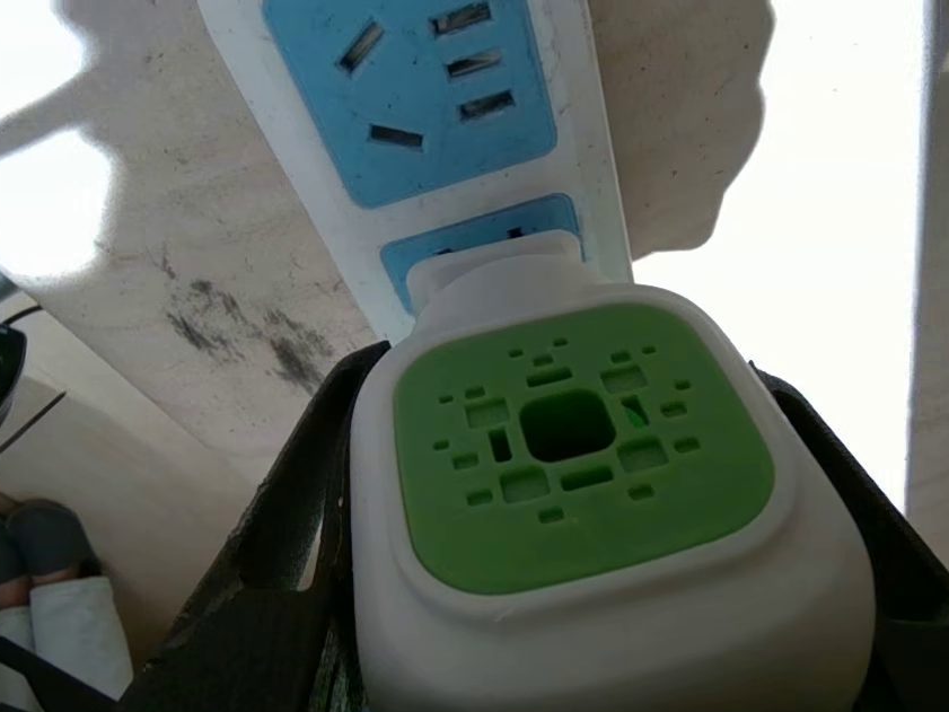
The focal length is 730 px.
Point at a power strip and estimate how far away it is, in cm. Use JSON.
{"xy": [423, 99], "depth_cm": 10.5}
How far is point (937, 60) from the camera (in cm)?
14.4
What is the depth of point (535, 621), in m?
0.066
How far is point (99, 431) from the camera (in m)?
1.292
